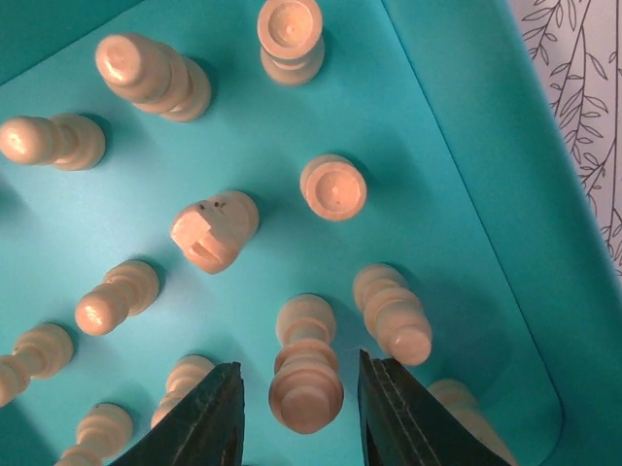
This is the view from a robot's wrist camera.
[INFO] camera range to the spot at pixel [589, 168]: 12 centimeters
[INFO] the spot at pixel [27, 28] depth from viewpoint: 9 centimeters
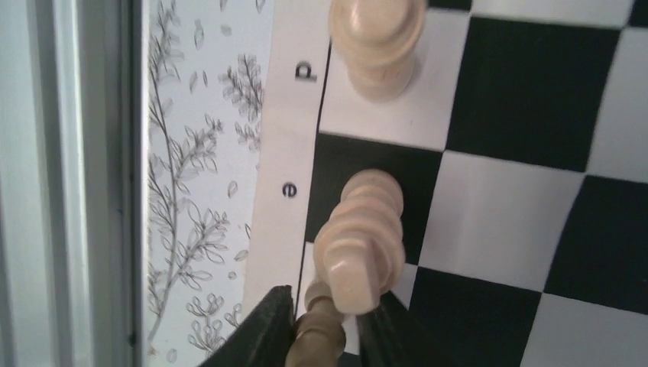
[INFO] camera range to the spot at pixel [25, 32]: 11 centimeters
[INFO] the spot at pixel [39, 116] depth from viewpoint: 12 centimeters
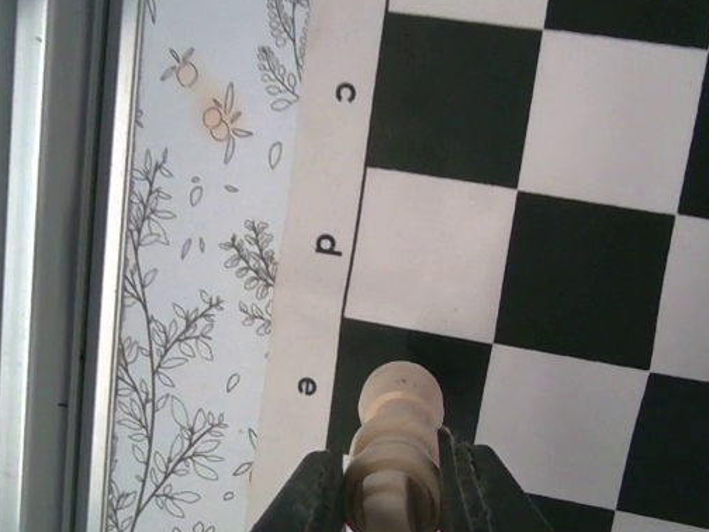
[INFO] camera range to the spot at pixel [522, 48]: 14 centimeters
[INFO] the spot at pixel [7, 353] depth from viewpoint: 17 centimeters
